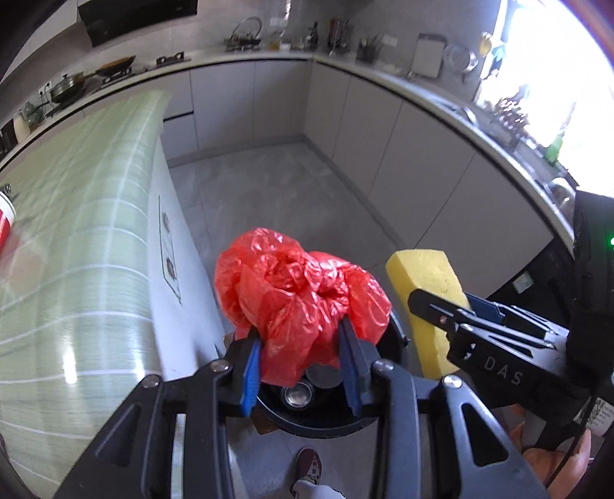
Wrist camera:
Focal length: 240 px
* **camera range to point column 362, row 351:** 9 cm
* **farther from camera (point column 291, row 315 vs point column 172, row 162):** point column 172, row 162
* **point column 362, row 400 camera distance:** 7 cm
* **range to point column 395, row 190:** 101 cm
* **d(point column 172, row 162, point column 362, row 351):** 188 cm
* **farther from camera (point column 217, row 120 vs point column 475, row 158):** point column 217, row 120
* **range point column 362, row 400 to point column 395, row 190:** 111 cm
